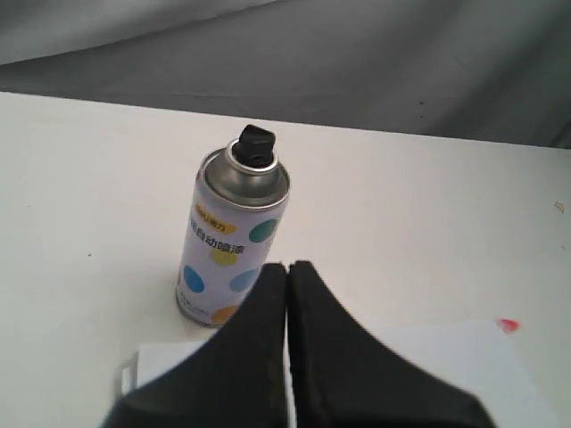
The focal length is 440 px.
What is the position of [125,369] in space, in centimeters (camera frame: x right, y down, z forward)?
(-10.2, 11.3, 28.7)

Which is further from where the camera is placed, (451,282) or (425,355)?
(451,282)

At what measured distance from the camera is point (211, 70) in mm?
783

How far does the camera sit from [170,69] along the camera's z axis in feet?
2.51

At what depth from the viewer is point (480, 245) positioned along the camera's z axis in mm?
477

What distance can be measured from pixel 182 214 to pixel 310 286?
0.31 meters

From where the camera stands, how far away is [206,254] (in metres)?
0.28

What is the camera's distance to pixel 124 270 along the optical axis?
34.9 cm

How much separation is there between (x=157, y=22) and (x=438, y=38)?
0.51 m

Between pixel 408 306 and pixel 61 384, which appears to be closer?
pixel 61 384

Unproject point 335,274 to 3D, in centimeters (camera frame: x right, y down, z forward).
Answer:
(4.8, 7.3, 39.9)

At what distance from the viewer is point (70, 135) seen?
0.44 meters

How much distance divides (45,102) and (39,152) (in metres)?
0.08

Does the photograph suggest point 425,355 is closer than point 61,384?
No

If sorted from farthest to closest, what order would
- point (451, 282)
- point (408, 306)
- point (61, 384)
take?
1. point (451, 282)
2. point (408, 306)
3. point (61, 384)

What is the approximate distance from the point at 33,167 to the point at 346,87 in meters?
0.62

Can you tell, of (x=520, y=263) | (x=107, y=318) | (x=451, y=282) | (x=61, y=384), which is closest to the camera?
(x=61, y=384)

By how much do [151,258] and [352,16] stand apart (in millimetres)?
589

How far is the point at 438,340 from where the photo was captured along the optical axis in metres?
0.37

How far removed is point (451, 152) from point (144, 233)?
0.43 m

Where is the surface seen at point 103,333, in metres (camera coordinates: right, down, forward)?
(-0.126, 0.098, 0.309)

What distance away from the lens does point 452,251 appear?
18.10 inches

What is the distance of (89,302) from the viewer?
32.3cm
